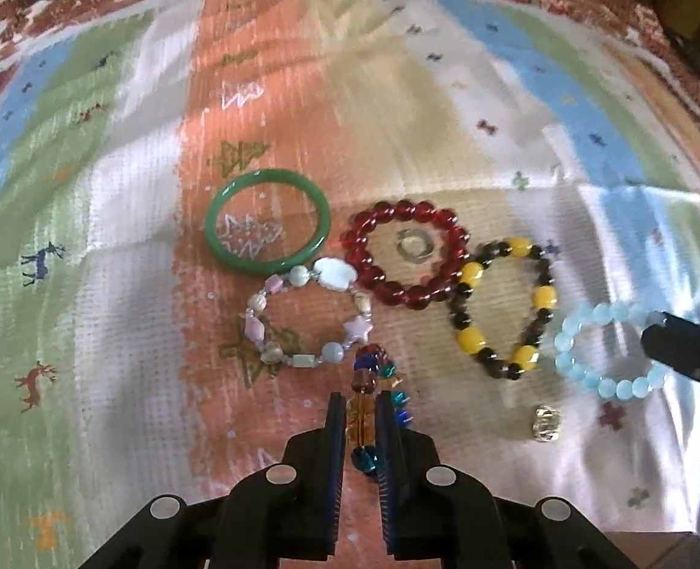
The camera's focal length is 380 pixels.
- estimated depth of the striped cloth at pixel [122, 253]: 7.6 in.
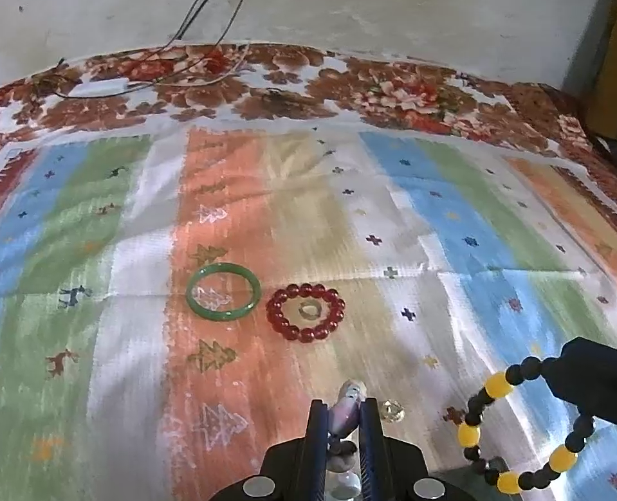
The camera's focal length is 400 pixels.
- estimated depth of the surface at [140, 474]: 8.8 in.
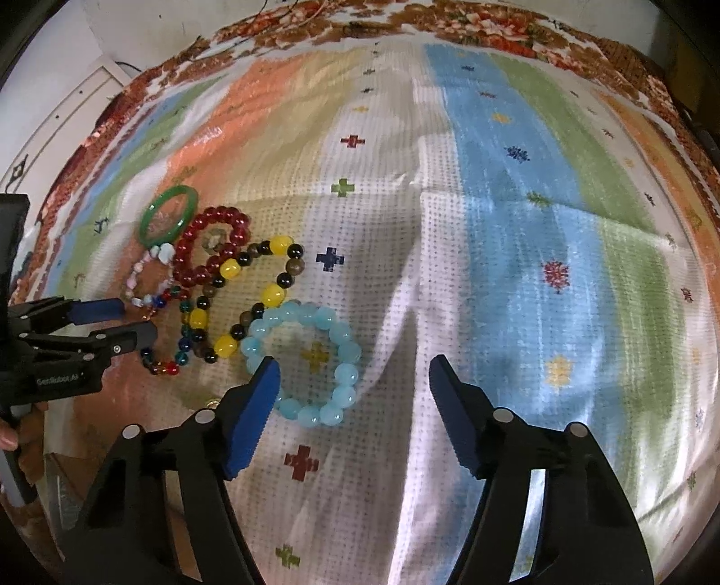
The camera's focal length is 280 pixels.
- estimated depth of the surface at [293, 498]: 4.3 in.
